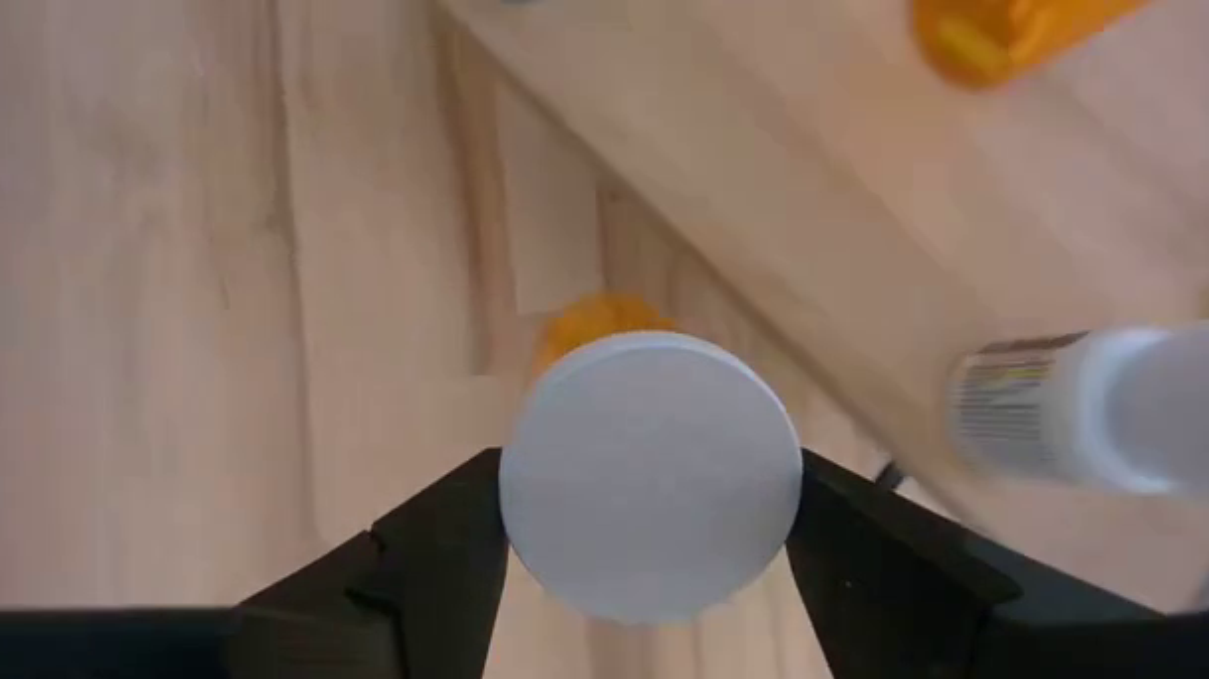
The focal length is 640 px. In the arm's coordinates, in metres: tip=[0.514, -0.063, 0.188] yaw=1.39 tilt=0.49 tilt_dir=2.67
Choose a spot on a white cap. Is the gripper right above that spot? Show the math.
White cap: at (650, 473)
Spot straight below the gripper: (652, 467)
Offset right in the image ≈ -0.005 m
Offset up in the image ≈ 0.001 m
Image right, in the arm's axes = (cos(yaw), sin(yaw)) = (cos(1.39), sin(1.39)) = (0.180, 0.984)
Image up, in the arm's axes = (-sin(yaw), cos(yaw)) = (-0.984, 0.180)
Move = offset right × image right + offset up × image up = -0.005 × (0.180, 0.984) + 0.001 × (-0.984, 0.180) = (-0.002, -0.005) m
Goal = tip + move = (0.514, -0.063) + (-0.002, -0.005) = (0.512, -0.068) m
Length of the move = √((-0.002)² + (-0.005)²) = 0.005 m
Lined up (within 0.02 m)? 0.005 < 0.02, so yes
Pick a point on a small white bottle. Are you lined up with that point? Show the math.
Small white bottle: at (1086, 407)
Spot straight below the gripper: (652, 467)
Offset right in the image ≈ 0.095 m
Offset up in the image ≈ 0.011 m
Image right, in the arm's axes = (cos(yaw), sin(yaw)) = (cos(1.39), sin(1.39)) = (0.180, 0.984)
Image up, in the arm's axes = (-sin(yaw), cos(yaw)) = (-0.984, 0.180)
Move = offset right × image right + offset up × image up = 0.095 × (0.180, 0.984) + 0.011 × (-0.984, 0.180) = (0.006, 0.095) m
Goal = tip + move = (0.514, -0.063) + (0.006, 0.095) = (0.520, 0.032) m
Length of the move = √(0.006² + 0.095²) = 0.095 m
Lined up (within 0.02 m)? 0.095 ≥ 0.02, so no
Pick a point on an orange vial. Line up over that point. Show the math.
Orange vial: at (985, 38)
Spot straight below the gripper: (652, 467)
Offset right in the image ≈ 0.097 m
Offset up in the image ≈ 0.107 m
Image right, in the arm's axes = (cos(yaw), sin(yaw)) = (cos(1.39), sin(1.39)) = (0.180, 0.984)
Image up, in the arm's axes = (-sin(yaw), cos(yaw)) = (-0.984, 0.180)
Move = offset right × image right + offset up × image up = 0.097 × (0.180, 0.984) + 0.107 × (-0.984, 0.180) = (-0.088, 0.115) m
Goal = tip + move = (0.514, -0.063) + (-0.088, 0.115) = (0.426, 0.052) m
Length of the move = √((-0.088)² + 0.115²) = 0.145 m
Lined up to begin with (within 0.02 m)? 0.145 ≥ 0.02, so no
